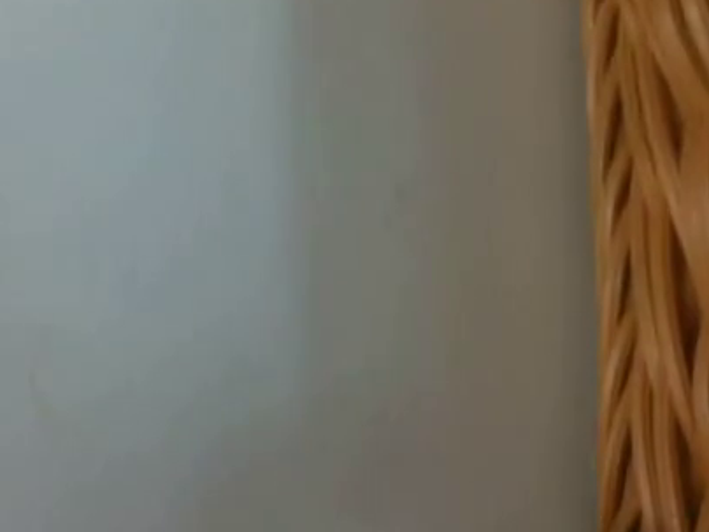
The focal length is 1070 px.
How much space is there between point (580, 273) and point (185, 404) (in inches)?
2.46

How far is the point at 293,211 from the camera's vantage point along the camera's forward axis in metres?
0.134

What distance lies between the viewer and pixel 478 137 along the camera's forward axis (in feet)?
0.490

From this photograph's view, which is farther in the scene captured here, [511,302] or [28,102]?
[511,302]

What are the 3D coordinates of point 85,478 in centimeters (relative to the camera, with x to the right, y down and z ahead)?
(-2.9, 2.3, 11.8)

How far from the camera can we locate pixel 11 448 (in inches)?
4.51

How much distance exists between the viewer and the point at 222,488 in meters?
0.125

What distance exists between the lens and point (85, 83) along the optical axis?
12.4 centimetres

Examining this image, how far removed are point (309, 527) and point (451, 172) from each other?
2.01 inches

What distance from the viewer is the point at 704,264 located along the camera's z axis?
11.6 cm

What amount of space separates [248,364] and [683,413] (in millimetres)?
51

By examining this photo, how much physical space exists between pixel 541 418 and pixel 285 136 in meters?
0.053

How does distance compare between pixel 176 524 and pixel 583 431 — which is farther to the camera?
pixel 583 431

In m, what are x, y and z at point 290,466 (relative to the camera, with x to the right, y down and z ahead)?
(-0.008, 0.024, 0.129)

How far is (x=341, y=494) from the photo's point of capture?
132 millimetres

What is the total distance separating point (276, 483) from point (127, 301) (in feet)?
0.091

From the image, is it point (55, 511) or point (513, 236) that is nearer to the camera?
point (55, 511)

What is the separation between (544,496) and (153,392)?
0.188ft

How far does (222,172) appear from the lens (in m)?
0.130

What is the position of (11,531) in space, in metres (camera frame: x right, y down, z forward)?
(-0.035, 0.028, 0.113)

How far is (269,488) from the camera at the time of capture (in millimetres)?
127
